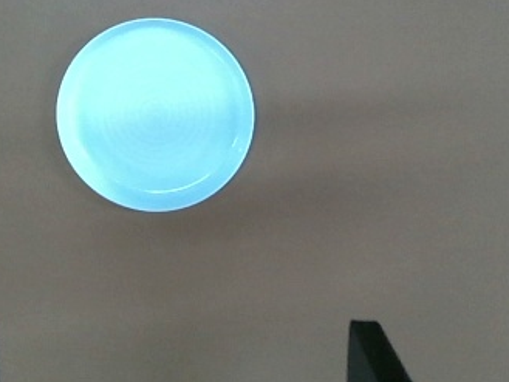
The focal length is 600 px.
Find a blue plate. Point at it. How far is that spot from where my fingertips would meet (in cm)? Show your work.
Where the fingertips would meet: pixel (179, 334), depth ≈ 16.4 cm
Blue plate: pixel (155, 99), depth ≈ 57.6 cm
Ahead = object depth - fingertip depth = 57.6 - 16.4 = 41.2 cm
Right of the fingertips ≈ -5.0 cm
Down from the fingertips ≈ -7.6 cm
Straight-line distance = √(ahead² + right² + down²) = √(41.2² + (-5.0)² + (-7.6)²) = 42.2 cm
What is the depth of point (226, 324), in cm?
62.4
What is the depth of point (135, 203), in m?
0.58
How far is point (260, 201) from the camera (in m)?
0.60
